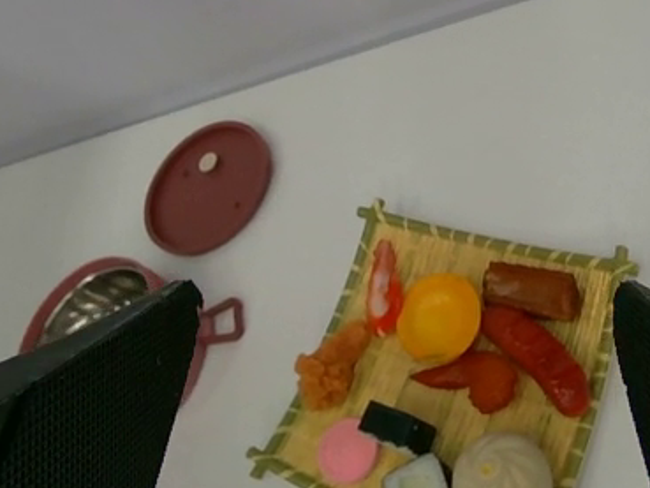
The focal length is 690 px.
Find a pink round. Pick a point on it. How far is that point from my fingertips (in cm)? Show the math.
Where the fingertips would meet: at (399, 288), depth ~ 14.9 cm
Pink round: at (344, 453), depth ~ 46.9 cm
Ahead = object depth - fingertip depth = 46.9 - 14.9 = 32.0 cm
Right of the fingertips ~ -4.6 cm
Down from the fingertips ~ 15.6 cm
Distance = sqrt(ahead**2 + right**2 + down**2) = sqrt(32.0**2 + (-4.6)**2 + 15.6**2) = 35.9 cm
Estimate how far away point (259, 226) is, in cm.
63.0
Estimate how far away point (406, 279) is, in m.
0.527
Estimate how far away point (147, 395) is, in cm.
12.0
